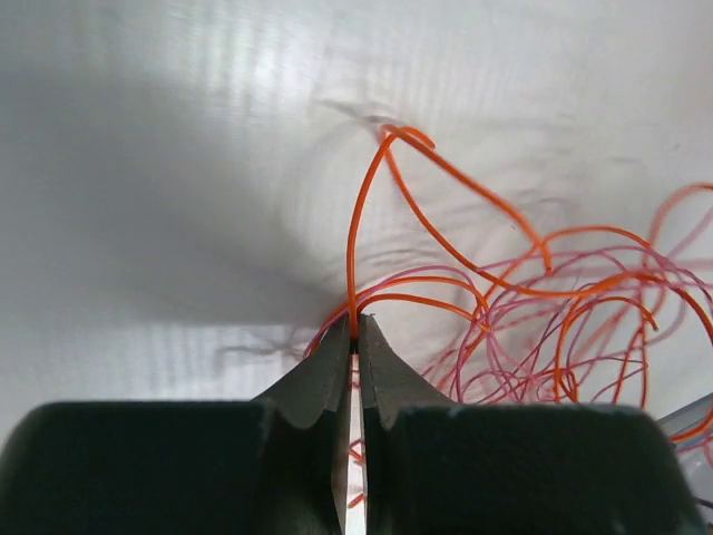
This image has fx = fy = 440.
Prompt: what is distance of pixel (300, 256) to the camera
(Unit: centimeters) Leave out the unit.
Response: 13.2

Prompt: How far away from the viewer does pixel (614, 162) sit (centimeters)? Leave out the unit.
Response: 17.8

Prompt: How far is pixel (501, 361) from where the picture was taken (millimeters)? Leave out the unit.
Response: 213

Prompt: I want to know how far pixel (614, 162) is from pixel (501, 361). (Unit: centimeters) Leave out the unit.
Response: 10.3

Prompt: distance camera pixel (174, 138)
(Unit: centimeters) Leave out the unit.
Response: 10.0

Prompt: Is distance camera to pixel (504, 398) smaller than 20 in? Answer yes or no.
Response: Yes.

